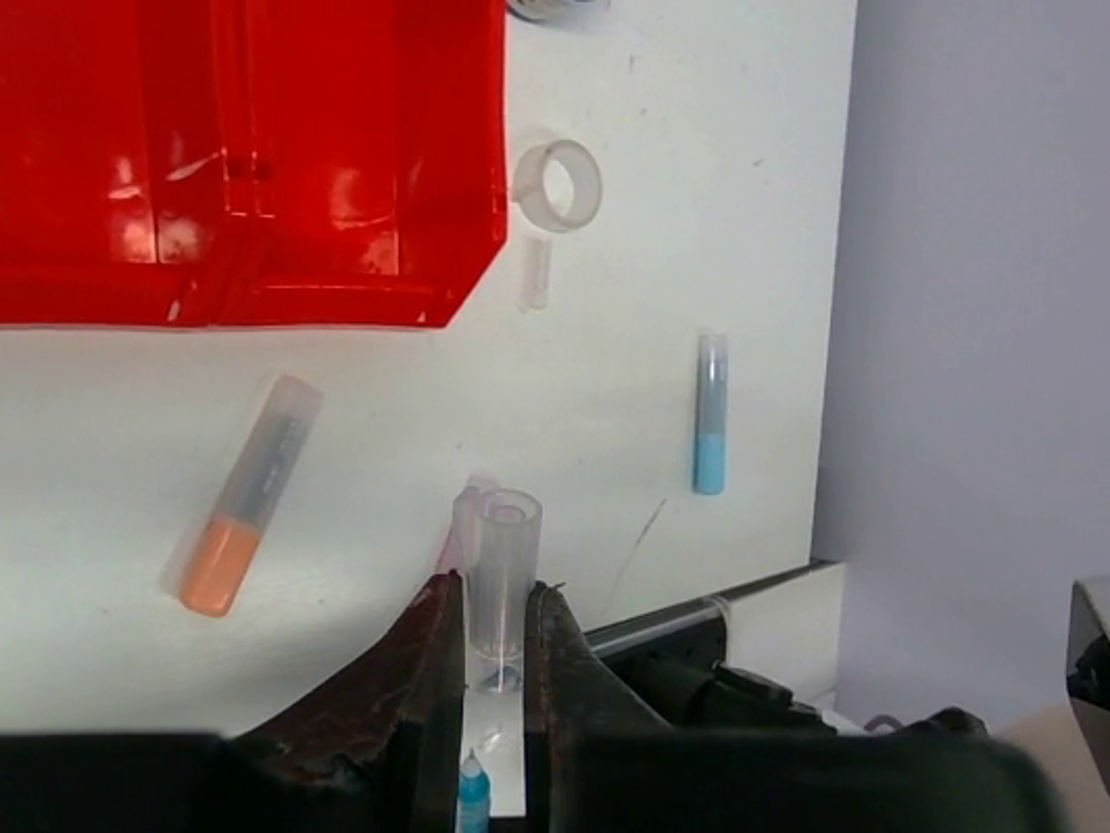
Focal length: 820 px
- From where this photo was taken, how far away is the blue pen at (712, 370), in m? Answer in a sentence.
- Measured from the camera, the blue pen at (712, 370) is 0.60m away.
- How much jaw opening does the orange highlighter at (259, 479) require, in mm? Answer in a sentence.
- The real-world width of the orange highlighter at (259, 479) is close to 24mm.
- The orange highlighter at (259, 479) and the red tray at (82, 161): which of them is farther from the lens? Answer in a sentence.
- In terms of distance to the camera, between the orange highlighter at (259, 479) and the red tray at (82, 161) the larger belongs to the orange highlighter.
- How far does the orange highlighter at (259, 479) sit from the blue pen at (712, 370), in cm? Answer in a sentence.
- The blue pen at (712, 370) and the orange highlighter at (259, 479) sit about 35cm from each other.
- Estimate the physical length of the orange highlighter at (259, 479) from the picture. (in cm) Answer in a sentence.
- In real life, the orange highlighter at (259, 479) is about 12cm long.
